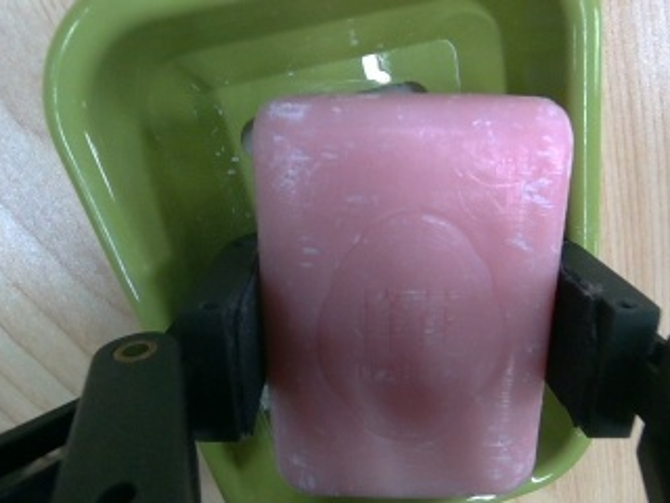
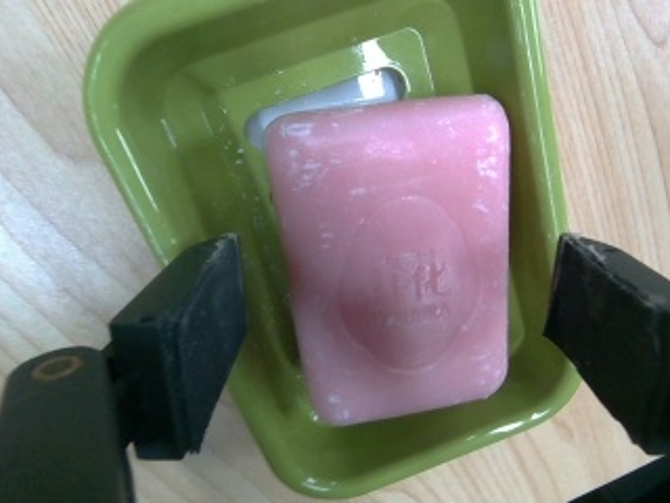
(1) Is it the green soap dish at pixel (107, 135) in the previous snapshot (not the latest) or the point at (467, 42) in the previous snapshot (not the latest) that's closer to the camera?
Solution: The green soap dish at pixel (107, 135) in the previous snapshot (not the latest)
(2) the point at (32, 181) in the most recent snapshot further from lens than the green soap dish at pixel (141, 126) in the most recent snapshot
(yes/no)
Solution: Yes
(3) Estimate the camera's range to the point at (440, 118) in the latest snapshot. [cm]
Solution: ~8.5 cm
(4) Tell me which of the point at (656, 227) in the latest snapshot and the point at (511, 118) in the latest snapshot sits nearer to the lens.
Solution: The point at (511, 118) in the latest snapshot
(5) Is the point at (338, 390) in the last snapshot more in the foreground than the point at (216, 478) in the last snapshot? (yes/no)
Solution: Yes
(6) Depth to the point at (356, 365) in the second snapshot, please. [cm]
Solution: ~9.2 cm
